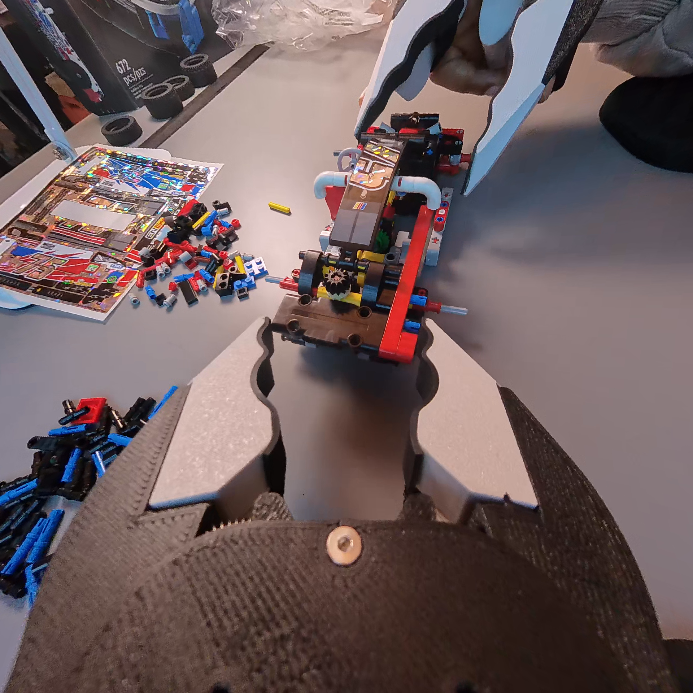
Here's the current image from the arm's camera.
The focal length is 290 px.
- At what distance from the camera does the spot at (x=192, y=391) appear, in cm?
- 8.8cm.
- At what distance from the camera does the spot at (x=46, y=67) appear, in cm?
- 141.8cm.
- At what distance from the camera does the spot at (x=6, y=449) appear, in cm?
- 18.4cm.
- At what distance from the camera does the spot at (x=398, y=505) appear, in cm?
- 14.5cm.
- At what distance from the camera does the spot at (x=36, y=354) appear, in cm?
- 21.9cm.
